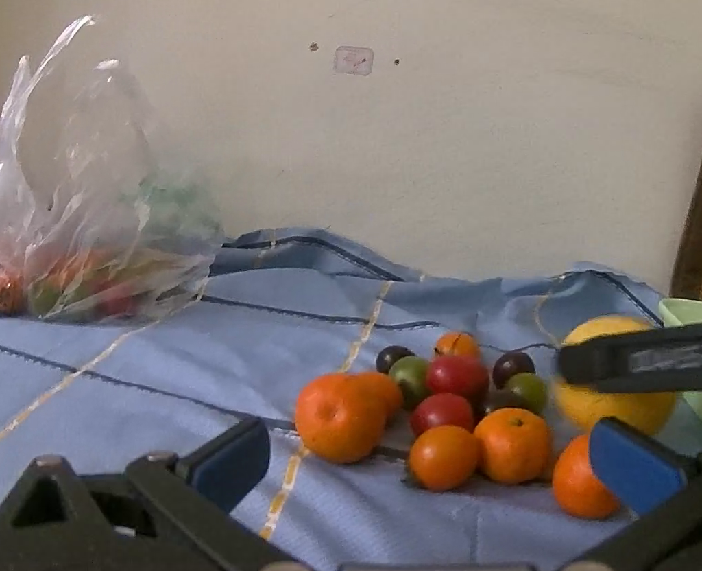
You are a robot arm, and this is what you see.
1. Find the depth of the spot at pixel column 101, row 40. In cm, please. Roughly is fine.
Its depth is about 44 cm.
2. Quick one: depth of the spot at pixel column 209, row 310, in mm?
Close to 389 mm.
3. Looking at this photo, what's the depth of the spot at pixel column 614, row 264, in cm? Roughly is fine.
45 cm from the camera.
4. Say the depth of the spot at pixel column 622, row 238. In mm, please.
Somewhere near 445 mm.
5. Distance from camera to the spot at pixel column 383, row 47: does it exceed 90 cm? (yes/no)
No
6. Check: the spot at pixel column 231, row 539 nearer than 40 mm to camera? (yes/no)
No
